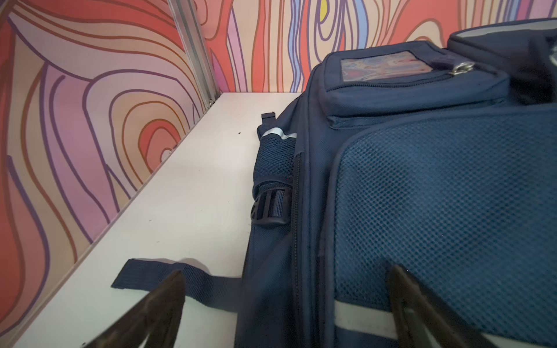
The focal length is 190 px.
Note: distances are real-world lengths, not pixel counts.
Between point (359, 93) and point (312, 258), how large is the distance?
0.11m

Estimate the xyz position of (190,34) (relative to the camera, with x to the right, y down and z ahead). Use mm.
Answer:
(-186, -264, 402)

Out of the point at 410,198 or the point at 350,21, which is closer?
the point at 410,198

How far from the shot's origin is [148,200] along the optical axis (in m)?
0.25

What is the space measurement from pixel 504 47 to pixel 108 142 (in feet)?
1.41

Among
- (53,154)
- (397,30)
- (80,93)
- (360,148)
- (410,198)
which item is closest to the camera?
(410,198)

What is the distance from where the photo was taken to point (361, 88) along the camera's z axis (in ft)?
0.50

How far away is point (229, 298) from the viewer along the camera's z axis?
16.6cm

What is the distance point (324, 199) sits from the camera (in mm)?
120

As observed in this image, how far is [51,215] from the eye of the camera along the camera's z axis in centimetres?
22.6

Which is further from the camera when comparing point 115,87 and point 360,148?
point 115,87

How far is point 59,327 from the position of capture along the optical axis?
167mm

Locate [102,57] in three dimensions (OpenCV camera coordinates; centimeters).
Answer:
(-24.4, -14.6, 26.7)

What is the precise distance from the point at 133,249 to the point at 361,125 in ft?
0.83

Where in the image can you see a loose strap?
(168, 275)

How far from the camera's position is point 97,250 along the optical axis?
0.692ft

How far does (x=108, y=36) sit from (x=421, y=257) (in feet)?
1.36

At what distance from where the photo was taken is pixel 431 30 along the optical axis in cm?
34.6
